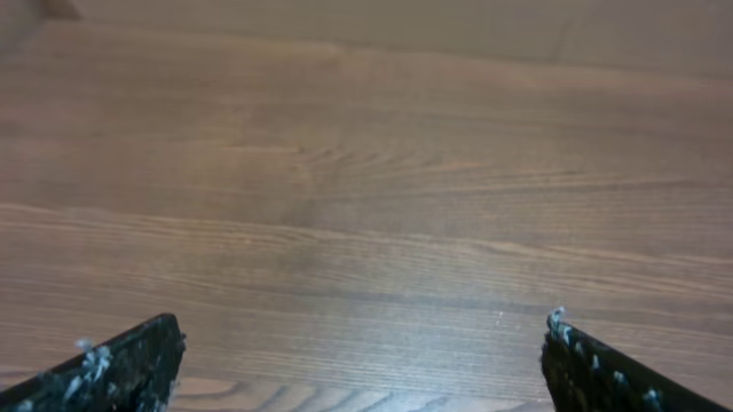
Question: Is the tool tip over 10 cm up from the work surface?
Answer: yes

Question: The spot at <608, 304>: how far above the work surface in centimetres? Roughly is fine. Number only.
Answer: 0

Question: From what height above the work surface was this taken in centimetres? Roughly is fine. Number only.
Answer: 35

